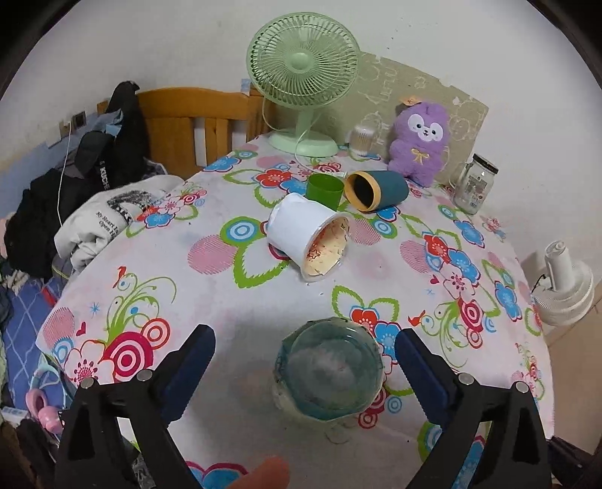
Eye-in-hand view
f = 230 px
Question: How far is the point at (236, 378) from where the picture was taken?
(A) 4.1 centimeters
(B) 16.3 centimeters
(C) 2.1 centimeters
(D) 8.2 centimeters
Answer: B

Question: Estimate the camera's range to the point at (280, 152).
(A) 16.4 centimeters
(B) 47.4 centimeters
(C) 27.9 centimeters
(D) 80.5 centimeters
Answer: B

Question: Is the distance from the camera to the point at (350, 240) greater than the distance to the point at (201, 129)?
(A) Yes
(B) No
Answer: B

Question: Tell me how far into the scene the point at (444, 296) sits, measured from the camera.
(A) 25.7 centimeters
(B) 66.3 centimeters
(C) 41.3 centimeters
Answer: A

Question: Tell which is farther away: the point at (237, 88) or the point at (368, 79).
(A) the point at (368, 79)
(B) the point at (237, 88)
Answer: B

